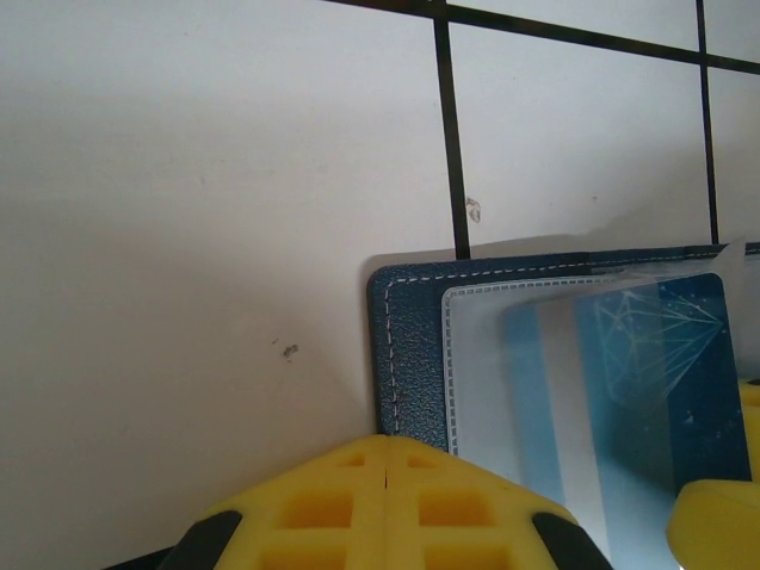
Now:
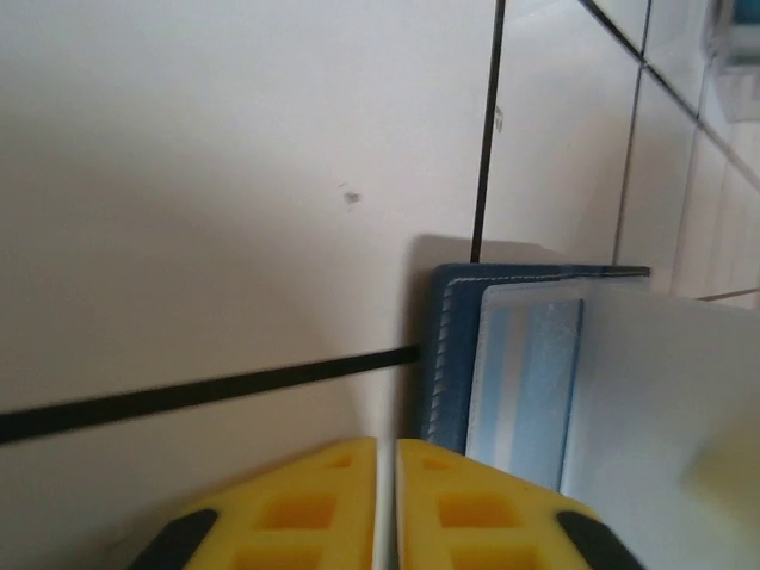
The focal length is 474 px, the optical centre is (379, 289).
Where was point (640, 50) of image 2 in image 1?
[697, 49]
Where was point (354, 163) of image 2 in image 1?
[284, 318]
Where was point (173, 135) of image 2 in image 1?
[84, 355]
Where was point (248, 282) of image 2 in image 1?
[183, 457]
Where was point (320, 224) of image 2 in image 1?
[254, 386]
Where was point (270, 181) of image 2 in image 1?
[189, 364]
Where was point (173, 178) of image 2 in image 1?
[91, 390]
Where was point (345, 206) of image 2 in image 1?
[281, 361]
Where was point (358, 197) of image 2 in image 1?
[295, 347]
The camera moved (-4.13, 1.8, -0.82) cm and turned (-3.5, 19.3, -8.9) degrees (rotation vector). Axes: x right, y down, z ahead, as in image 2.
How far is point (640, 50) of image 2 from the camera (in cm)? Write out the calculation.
Same point in image 1: (697, 49)
Lens distortion: small
Without the rotation = (697, 49) rotated by (3.5, -19.3, 8.9) degrees = (537, 87)
Parallax in x = 537 - 640 = -103 px
Pixels from centre = 537 - 379 = 158 px
Depth = (focal length · move right - pixels from centre · move ahead) / parallax = (474 · (-4.13) - 158 · (-0.82)) / (-103) = (-1957.62 - (-129.56)) / (-103) = -1828.06 / (-103) = 17.7 cm
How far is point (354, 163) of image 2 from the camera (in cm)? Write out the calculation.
Same point in image 1: (284, 318)
Lens distortion: small
Without the rotation = (284, 318) rotated by (3.5, -19.3, 8.9) degrees = (98, 260)
Parallax in x = 98 - 354 = -256 px
Pixels from centre = 98 - 379 = -281 px
Depth = (focal length · move right - pixels from centre · move ahead) / parallax = (474 · (-4.13) - (-281) · (-0.82)) / (-256) = (-1957.62 - 230.42) / (-256) = -2188.04 / (-256) = 8.5 cm
